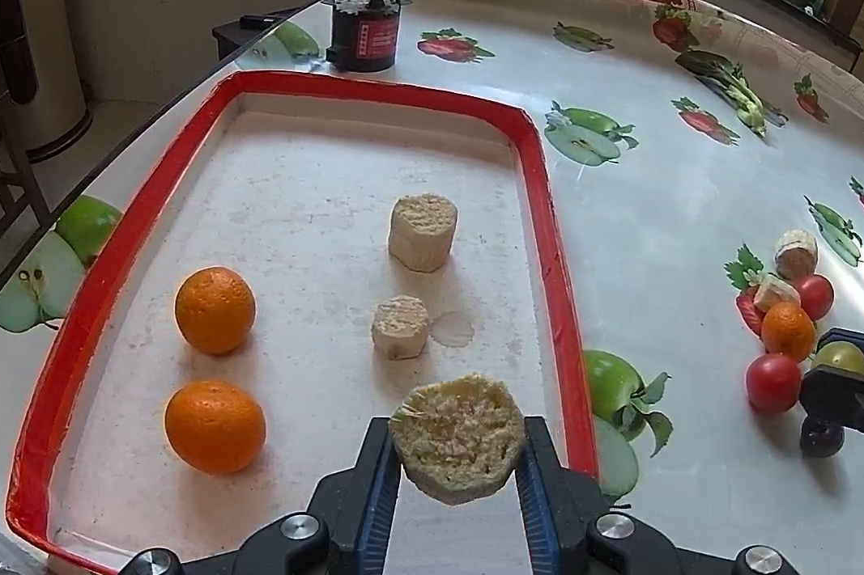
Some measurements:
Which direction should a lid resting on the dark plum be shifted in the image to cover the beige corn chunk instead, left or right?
Left.
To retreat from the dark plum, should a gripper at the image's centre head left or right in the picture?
Left.
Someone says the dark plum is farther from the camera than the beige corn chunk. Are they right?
Yes.
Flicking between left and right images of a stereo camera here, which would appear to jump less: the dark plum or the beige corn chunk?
The dark plum.
